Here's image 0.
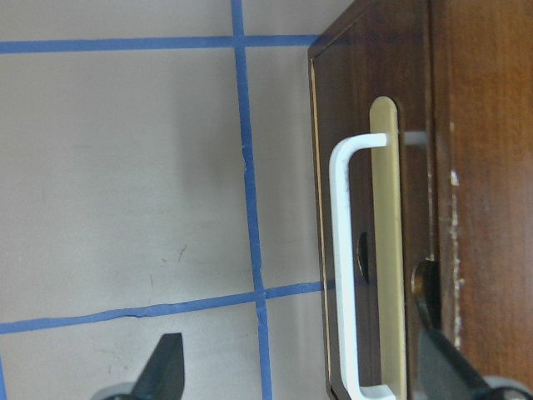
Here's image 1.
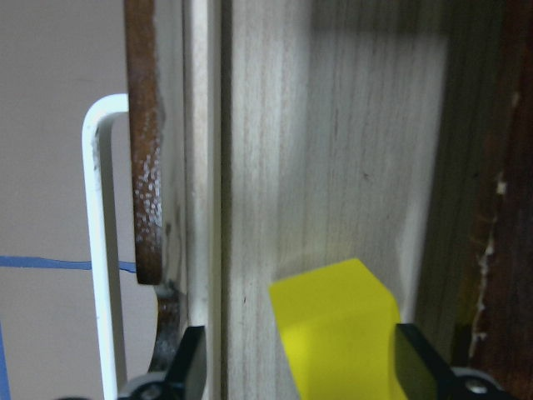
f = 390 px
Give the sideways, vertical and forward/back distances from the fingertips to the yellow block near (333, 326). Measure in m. 0.016m right; 0.002m up; 0.009m forward.
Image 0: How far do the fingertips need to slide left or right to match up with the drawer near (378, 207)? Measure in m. 0.057m right.
